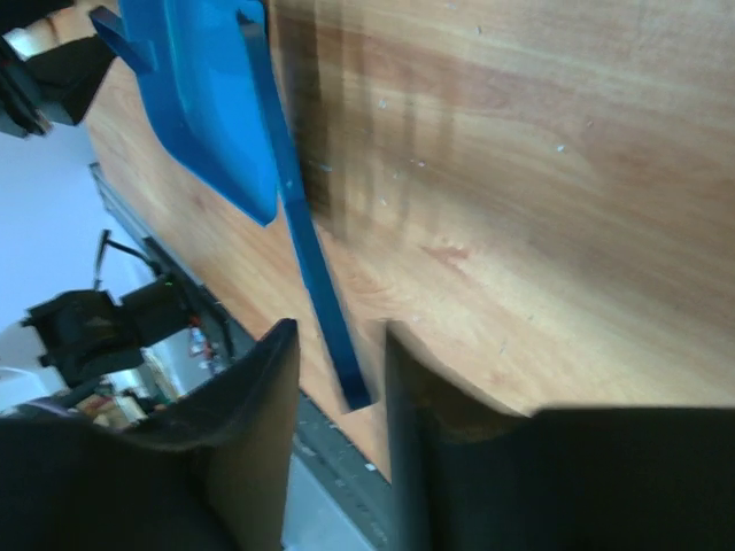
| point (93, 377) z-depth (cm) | 46.2 |
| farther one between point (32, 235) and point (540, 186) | point (32, 235) |
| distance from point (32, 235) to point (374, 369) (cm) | 65.2 |
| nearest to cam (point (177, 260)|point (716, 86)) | point (716, 86) |
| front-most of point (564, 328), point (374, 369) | point (564, 328) |
